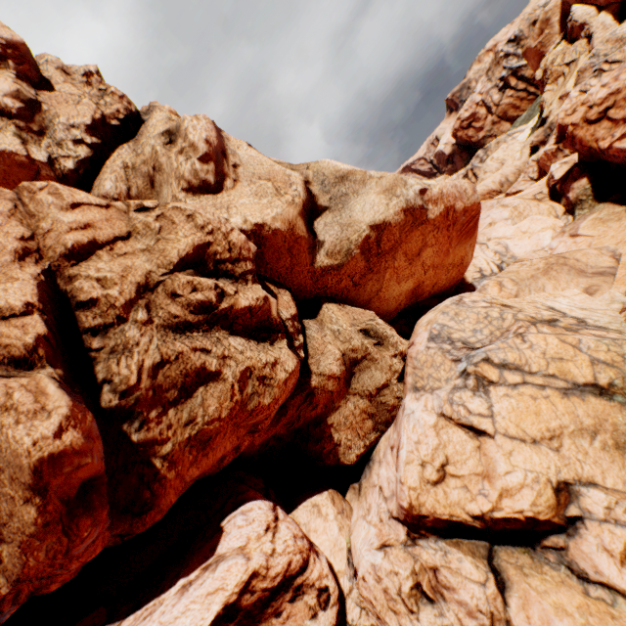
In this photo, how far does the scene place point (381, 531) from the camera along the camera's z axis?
880 cm

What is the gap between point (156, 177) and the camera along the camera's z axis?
10312mm

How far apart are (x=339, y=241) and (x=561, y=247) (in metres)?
11.1

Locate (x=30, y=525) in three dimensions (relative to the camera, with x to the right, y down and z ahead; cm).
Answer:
(-471, 355, 522)

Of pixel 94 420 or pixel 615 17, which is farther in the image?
pixel 615 17

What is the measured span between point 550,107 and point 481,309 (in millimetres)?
23133

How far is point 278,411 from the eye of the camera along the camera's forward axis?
10.4 m

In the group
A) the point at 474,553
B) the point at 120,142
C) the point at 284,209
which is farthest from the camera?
the point at 120,142

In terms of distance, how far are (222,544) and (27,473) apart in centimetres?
516

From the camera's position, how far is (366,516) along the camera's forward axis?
10.1 m

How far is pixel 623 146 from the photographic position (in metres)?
12.7

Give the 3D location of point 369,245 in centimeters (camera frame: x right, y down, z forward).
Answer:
(189, -225, 1053)

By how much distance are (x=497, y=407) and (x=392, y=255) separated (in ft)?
18.9

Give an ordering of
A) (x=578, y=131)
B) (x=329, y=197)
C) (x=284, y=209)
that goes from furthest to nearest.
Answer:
(x=578, y=131), (x=329, y=197), (x=284, y=209)

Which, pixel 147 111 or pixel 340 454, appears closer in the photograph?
pixel 340 454

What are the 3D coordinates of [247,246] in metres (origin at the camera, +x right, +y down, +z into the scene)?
(-1.76, -1.79, 8.47)

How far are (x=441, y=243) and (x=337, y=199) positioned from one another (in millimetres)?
4044

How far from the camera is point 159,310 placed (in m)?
7.33

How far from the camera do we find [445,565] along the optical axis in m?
7.29

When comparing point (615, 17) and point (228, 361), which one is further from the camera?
point (615, 17)

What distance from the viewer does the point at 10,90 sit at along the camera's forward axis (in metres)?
10.5

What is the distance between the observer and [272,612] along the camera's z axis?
26.1 ft

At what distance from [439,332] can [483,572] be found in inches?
239
